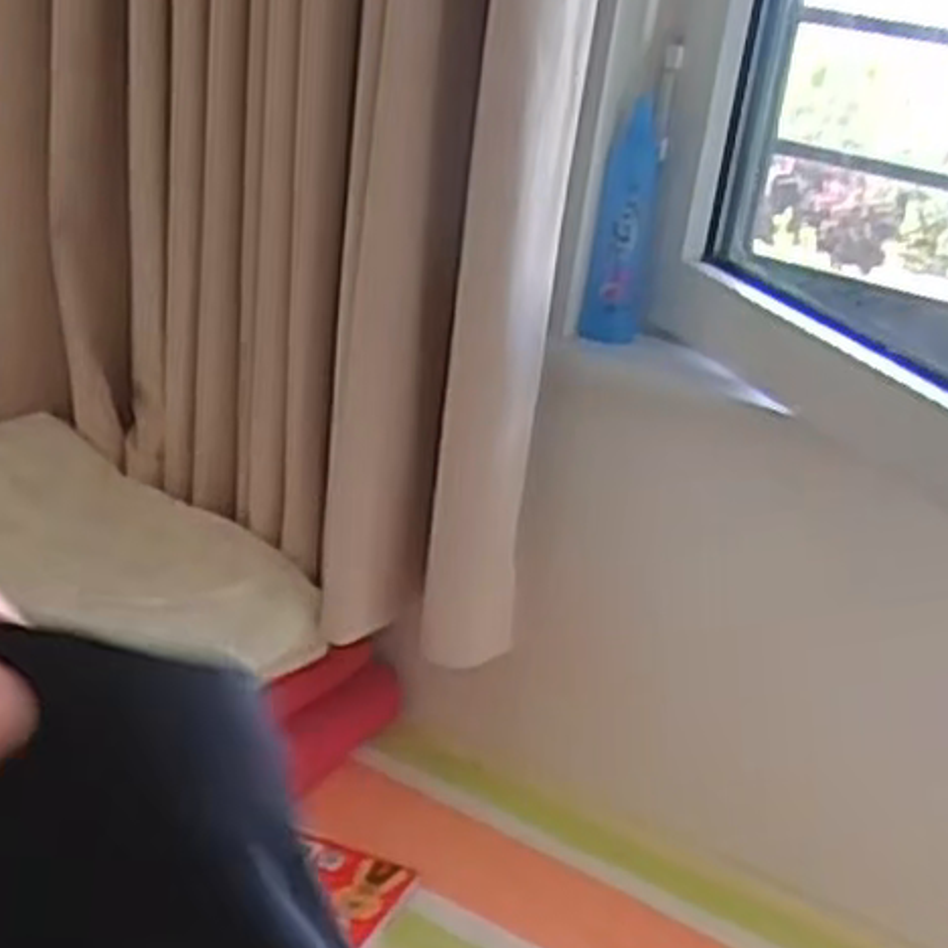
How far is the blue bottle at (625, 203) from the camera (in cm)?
122.6
